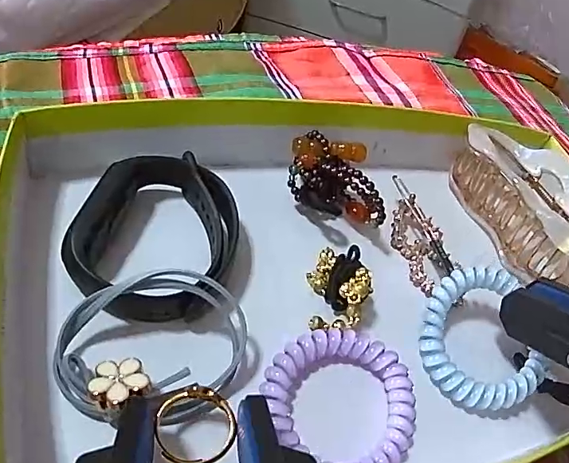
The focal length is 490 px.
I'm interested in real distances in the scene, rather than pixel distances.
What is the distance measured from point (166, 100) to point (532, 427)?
187mm

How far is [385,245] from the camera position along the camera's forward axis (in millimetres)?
198

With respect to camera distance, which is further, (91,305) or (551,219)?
(551,219)

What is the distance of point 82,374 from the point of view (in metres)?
0.12

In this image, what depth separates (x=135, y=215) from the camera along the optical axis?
0.17 metres

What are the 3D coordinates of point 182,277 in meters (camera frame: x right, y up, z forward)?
(-0.030, -0.013, 0.142)

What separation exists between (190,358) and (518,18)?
1214 mm

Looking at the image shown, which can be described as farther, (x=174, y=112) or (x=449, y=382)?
(x=174, y=112)

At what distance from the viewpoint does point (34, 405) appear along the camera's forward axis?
11.8cm

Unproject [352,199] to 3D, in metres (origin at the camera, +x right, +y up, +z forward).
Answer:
(0.027, 0.013, 0.194)

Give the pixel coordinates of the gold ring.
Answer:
(196, 428)

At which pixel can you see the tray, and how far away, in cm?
[9,247], 13.2 cm

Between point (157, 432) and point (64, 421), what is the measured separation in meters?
0.03

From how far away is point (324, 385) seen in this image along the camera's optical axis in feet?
0.49

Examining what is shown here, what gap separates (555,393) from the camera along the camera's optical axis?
16.9 cm

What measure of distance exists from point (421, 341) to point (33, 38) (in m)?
0.40

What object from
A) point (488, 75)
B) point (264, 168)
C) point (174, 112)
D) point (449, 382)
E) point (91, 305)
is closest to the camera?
point (91, 305)

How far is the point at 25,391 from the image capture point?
118mm

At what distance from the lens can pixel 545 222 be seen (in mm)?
186
